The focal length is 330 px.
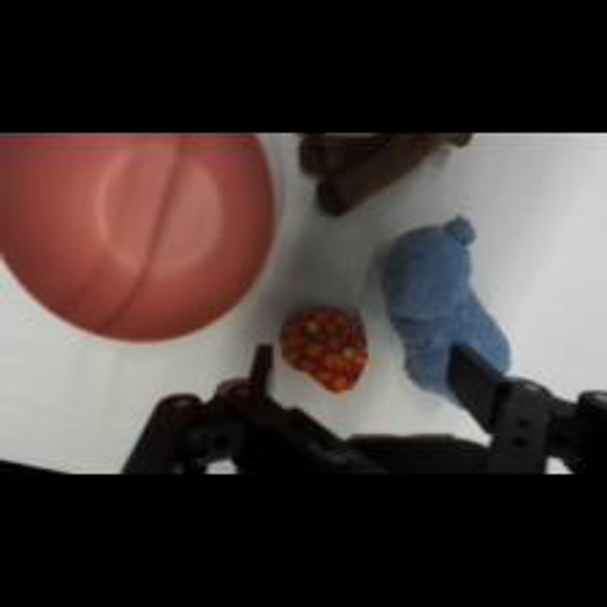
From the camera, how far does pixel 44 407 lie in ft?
0.945

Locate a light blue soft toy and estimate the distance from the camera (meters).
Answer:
[440, 310], 0.229 meters

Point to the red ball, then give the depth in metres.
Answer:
(323, 348), 0.242 metres

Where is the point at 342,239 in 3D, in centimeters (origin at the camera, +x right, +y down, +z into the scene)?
(3.3, -5.8, 28.0)

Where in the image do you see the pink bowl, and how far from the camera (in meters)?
(128, 231), 0.260 meters

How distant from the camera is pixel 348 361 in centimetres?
25.3

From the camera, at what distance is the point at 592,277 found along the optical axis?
12.10 inches

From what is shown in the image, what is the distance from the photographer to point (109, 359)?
0.284 meters

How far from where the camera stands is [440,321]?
25.2 centimetres

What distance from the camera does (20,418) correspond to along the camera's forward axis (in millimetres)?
288

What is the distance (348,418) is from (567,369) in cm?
22.5

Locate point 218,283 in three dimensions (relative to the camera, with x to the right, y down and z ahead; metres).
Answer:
(-0.066, -0.019, 0.249)

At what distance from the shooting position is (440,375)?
10.31 inches

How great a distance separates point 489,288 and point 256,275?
0.218 metres

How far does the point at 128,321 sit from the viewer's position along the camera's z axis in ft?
0.763

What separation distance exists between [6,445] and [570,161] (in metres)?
0.554

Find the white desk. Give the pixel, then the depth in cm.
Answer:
(570,231), 29.6 cm

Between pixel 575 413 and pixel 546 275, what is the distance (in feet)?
0.813

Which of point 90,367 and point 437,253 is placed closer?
point 437,253

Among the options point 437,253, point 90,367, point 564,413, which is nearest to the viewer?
point 564,413

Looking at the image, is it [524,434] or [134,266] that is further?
[134,266]
